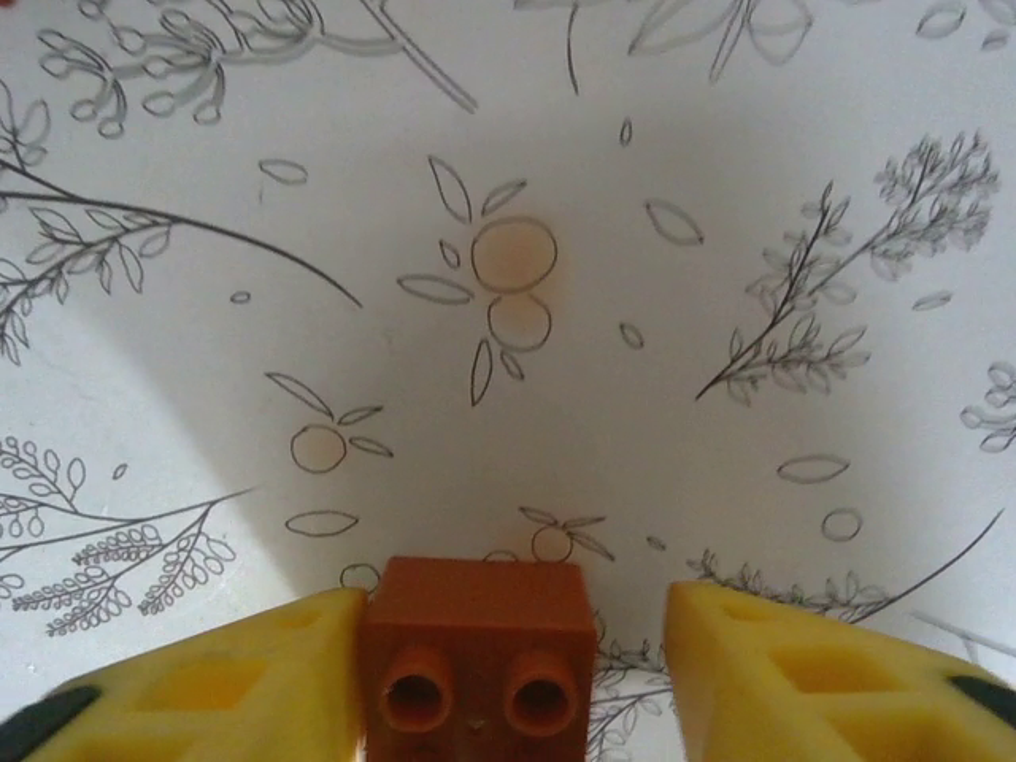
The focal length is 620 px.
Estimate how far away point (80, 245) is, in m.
0.091
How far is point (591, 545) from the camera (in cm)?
10.0
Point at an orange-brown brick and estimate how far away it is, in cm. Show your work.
Pixel: (477, 643)
Endpoints: (357, 659), (594, 659)
Span in the image = 594 - 357 = 237 px
Real span ~ 3.2 cm
Depth = focal length * real span / span in the image = 620 * 3.2 / 237 = 8.4 cm
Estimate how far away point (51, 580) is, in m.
0.099
